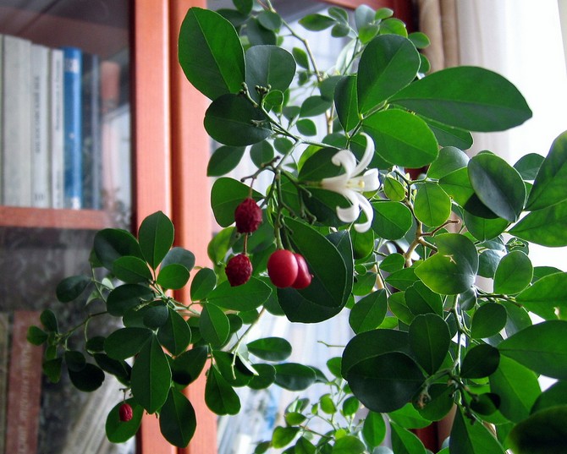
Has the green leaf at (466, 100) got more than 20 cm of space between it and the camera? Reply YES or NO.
YES
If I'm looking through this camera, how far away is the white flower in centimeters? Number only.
30.0
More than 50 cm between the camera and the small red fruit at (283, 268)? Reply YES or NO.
NO
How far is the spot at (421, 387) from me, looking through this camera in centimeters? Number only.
29.5
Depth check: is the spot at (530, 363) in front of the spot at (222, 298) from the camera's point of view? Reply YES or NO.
YES
